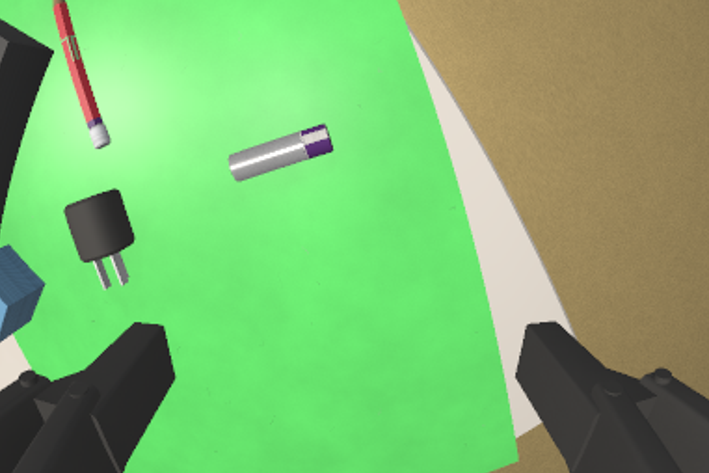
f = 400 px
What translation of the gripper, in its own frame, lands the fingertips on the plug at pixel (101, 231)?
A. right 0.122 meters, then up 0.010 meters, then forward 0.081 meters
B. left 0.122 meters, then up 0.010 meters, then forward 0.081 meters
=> B.
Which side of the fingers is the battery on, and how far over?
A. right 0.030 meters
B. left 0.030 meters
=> B.
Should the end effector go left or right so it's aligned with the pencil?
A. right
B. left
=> B.
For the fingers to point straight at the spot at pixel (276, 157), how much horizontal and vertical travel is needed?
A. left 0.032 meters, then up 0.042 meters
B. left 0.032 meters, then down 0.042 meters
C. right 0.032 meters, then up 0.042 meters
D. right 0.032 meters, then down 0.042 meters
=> A.
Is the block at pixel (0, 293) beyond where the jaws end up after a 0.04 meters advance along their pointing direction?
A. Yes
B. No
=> A.
